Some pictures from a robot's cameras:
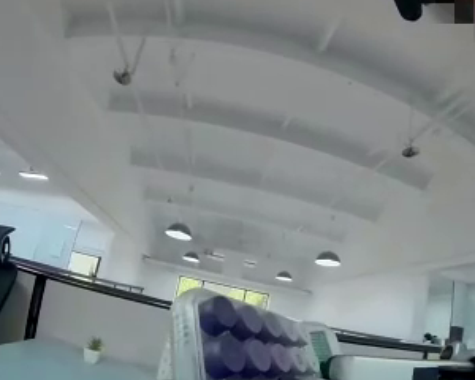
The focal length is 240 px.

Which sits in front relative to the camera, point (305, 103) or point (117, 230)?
That would be point (305, 103).
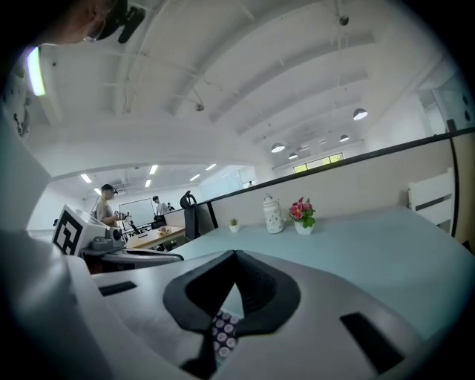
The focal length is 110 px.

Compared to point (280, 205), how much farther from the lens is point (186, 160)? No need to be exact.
Point (186, 160) sits 2.0 meters further back.
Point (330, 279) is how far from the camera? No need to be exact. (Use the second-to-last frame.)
About 5.9 meters.
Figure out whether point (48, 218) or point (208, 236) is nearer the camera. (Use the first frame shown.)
Point (48, 218) sits closer.
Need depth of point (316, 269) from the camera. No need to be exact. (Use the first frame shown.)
6.1 meters from the camera.
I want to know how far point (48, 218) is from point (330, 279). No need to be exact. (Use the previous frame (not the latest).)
My estimate is 7.1 meters.
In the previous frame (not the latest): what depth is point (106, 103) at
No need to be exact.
Roughly 3.5 meters.
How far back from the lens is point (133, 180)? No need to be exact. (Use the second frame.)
Somewhere near 3.6 meters.
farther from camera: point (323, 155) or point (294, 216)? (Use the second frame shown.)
Point (323, 155), it's more distant.
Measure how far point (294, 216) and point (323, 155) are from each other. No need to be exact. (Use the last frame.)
About 6.0 meters.
